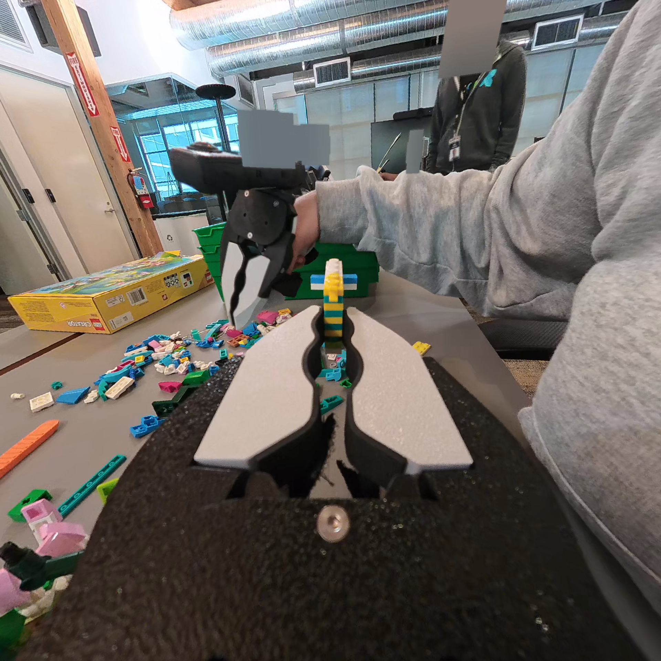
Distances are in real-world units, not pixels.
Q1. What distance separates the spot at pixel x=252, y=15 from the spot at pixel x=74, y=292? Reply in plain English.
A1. Between the spot at pixel x=252, y=15 and the spot at pixel x=74, y=292, the distance is 4934mm.

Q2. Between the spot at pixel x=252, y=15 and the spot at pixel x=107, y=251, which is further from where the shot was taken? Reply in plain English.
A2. In this photo, of the spot at pixel x=107, y=251 and the spot at pixel x=252, y=15, the more distant one is the spot at pixel x=107, y=251.

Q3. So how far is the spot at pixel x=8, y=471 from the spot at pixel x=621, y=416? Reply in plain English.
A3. The real-world distance between the spot at pixel x=8, y=471 and the spot at pixel x=621, y=416 is approximately 383mm.

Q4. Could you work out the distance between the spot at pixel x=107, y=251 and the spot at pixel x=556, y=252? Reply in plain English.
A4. The distance from the spot at pixel x=107, y=251 to the spot at pixel x=556, y=252 is 5311mm.

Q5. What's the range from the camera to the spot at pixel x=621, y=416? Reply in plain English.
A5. The distance from the camera to the spot at pixel x=621, y=416 comes out to 119mm.

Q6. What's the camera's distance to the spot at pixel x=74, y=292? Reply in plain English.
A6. The camera is separated from the spot at pixel x=74, y=292 by 426mm.

